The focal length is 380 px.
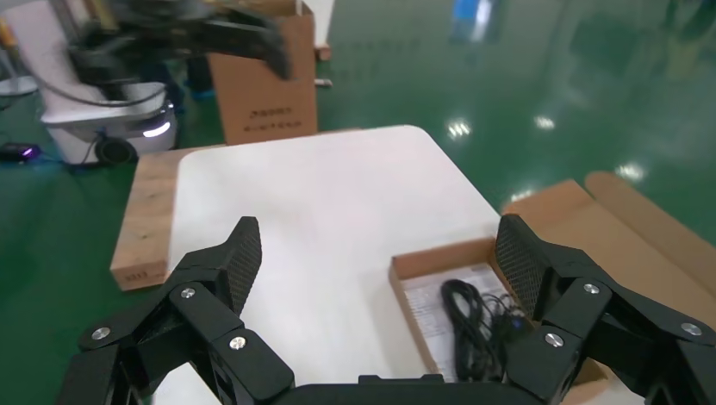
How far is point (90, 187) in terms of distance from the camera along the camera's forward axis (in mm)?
1927

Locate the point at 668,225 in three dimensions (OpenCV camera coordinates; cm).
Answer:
(44.7, 3.3, 53.5)

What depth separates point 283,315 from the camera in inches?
21.71

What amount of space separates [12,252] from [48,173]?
1.968 ft

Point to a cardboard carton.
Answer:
(266, 80)

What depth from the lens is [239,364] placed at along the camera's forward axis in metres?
0.076

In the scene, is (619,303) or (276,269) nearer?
(619,303)

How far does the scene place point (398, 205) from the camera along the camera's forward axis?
73.0 centimetres

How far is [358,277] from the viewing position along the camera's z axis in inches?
23.75

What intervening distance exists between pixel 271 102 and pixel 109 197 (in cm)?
98.9

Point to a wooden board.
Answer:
(145, 219)

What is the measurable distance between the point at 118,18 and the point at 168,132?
2060 mm

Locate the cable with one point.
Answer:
(473, 318)

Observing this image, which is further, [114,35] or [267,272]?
[267,272]

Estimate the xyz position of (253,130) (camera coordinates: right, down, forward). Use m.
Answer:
(-0.462, -0.319, 1.670)

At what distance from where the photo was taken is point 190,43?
0.302 metres

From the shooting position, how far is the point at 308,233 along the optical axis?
68.0 cm

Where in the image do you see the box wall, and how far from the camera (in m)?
(438, 260), 0.580 m

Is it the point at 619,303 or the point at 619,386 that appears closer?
the point at 619,303

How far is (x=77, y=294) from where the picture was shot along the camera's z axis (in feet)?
4.719

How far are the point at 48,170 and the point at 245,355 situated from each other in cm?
260.0
